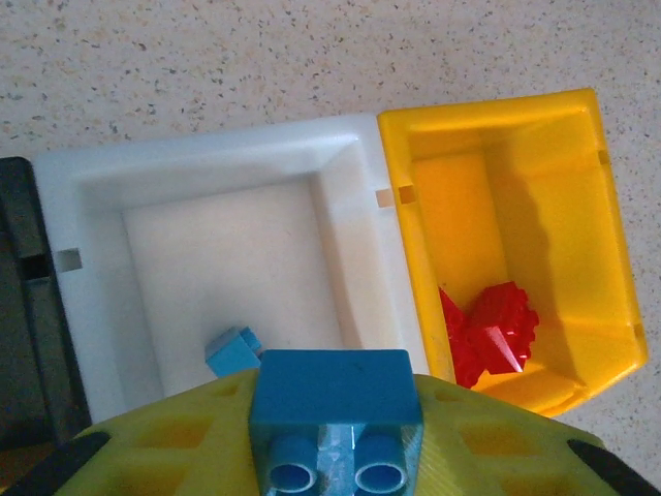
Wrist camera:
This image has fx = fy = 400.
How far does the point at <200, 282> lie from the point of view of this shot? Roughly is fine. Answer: About 21 cm.
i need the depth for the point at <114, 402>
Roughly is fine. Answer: The point at <114, 402> sits about 13 cm away.
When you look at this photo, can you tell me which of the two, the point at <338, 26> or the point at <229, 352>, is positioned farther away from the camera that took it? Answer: The point at <338, 26> is further away.
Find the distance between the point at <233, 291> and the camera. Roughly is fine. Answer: That's 22 cm.
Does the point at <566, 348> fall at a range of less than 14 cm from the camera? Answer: No
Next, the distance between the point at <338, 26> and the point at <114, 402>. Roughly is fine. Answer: Around 23 cm.
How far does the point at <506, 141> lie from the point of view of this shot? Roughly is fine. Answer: Estimated at 24 cm.
